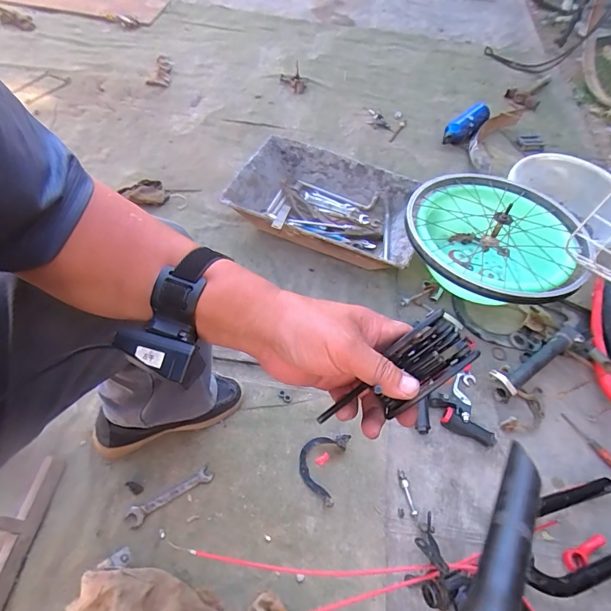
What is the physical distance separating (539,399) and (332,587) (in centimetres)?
55.3

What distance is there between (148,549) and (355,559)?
334mm

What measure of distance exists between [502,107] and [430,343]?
55.56 inches

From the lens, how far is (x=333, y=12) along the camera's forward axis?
1877mm

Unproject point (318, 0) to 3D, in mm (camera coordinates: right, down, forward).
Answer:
(63, -1507, 1967)

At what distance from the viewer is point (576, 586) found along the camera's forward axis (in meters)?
0.61

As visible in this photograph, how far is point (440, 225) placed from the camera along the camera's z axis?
0.91 metres

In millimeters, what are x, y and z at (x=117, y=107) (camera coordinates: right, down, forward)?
(-618, -651, 1309)

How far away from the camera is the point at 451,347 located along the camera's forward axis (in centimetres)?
29.3

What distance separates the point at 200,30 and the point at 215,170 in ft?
2.85

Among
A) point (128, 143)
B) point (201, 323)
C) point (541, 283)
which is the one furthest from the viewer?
point (128, 143)

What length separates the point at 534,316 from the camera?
0.92m

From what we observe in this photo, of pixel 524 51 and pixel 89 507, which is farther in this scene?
pixel 524 51

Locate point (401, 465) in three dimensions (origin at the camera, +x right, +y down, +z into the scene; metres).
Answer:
(0.179, 0.299, 0.746)

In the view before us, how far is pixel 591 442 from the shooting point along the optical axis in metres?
0.79

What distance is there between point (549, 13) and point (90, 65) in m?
1.80

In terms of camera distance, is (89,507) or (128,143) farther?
(128,143)

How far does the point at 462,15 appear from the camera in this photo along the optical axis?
1.76m

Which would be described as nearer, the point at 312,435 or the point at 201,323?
the point at 201,323

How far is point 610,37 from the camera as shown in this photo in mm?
1443

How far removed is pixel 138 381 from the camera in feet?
1.80

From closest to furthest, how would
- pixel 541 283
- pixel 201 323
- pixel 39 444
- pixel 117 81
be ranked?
pixel 201 323 → pixel 39 444 → pixel 541 283 → pixel 117 81

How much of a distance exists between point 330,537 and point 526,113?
4.685ft
